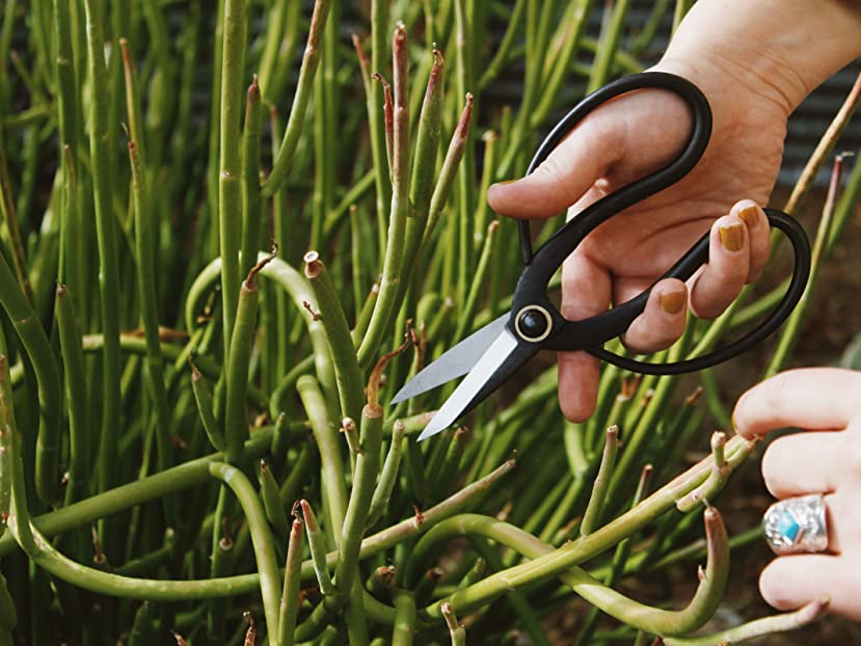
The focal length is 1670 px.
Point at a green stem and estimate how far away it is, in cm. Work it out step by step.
Position in the image: (398, 212)
Endpoints: (370, 368), (404, 28)
Span in the image = √((404 - 370)² + (368 - 28)²) = 342 px
True span ≈ 12.5 cm
Distance = focal length · true span / span in the image = 1670 · 12.5 / 342 = 61.0 cm
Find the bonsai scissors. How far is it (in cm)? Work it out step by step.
Position in the image: (595, 330)
Endpoints: (421, 433), (710, 128)
Span in the image = √((710 - 421)² + (433 - 128)²) = 420 px
True span ≈ 18.5 cm
Distance = focal length · true span / span in the image = 1670 · 18.5 / 420 = 73.6 cm
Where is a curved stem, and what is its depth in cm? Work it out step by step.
Position in the image: (592, 539)
Endpoints: (430, 617), (751, 449)
Span in the image = √((751 - 430)² + (617 - 449)²) = 362 px
True span ≈ 13.8 cm
Distance = focal length · true span / span in the image = 1670 · 13.8 / 362 = 63.7 cm
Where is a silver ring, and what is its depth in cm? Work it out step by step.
Position in the image: (797, 526)
Endpoints: (763, 533), (825, 517)
Span in the image = √((825 - 763)² + (533 - 517)²) = 64 px
True span ≈ 2.3 cm
Distance = focal length · true span / span in the image = 1670 · 2.3 / 64 = 60.0 cm
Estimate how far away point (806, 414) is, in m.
0.61
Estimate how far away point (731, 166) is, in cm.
81.3
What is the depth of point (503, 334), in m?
0.73
